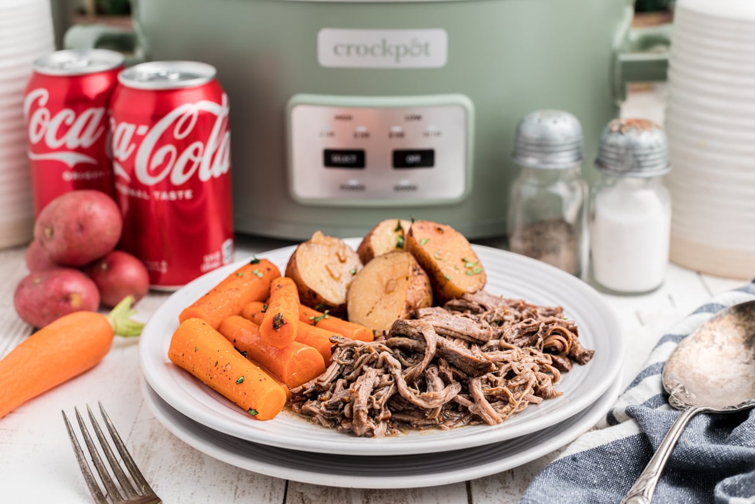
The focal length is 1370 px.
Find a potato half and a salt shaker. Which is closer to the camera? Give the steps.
Potato half: at (388, 291), depth ≈ 72.1 cm
Salt shaker: at (630, 208), depth ≈ 82.7 cm
Depths: 72.1 < 82.7
Closer to the camera: potato half
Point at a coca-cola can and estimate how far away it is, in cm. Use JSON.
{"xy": [173, 170], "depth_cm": 80.8}
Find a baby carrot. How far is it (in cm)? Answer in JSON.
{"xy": [225, 370], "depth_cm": 66.5}
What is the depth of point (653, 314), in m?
0.819
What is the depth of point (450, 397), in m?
0.639
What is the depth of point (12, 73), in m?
0.879
